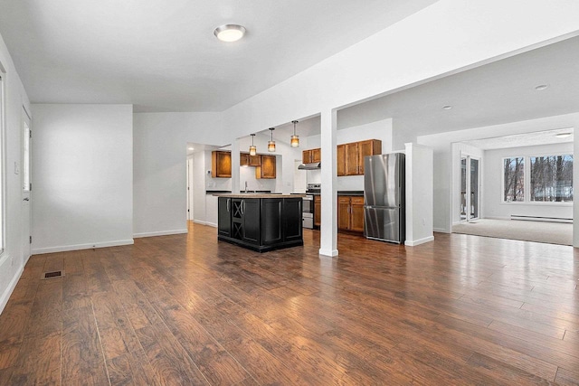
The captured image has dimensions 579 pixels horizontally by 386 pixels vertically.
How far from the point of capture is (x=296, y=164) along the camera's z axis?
1001 centimetres

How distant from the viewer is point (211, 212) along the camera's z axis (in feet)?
27.5

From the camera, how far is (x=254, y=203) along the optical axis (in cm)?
496

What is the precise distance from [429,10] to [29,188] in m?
6.01

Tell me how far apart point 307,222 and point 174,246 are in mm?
3538

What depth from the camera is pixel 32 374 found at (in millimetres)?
1657

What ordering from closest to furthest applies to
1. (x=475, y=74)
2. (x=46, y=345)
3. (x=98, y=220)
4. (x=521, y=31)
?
(x=46, y=345) < (x=521, y=31) < (x=475, y=74) < (x=98, y=220)

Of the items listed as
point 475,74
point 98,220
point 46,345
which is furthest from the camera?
point 98,220

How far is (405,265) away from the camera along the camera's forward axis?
400 cm

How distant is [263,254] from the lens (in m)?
4.67

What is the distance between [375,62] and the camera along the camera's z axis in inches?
143

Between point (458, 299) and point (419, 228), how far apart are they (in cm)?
314

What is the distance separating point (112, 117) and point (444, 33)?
213 inches

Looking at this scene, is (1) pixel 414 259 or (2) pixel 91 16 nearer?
(2) pixel 91 16

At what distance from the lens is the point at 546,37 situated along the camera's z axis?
2.31 m

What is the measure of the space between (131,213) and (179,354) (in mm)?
4513

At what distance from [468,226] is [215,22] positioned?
27.1 ft

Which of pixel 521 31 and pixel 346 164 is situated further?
pixel 346 164

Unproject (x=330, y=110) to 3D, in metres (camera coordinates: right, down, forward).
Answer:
(0.59, -1.19, 4.33)

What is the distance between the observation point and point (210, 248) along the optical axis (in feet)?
17.1

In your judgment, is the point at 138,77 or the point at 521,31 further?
the point at 138,77

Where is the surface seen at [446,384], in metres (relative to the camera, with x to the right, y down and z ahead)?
(0.80, 0.98, 1.53)

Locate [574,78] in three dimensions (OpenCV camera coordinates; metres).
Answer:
(4.00, -1.61, 4.22)
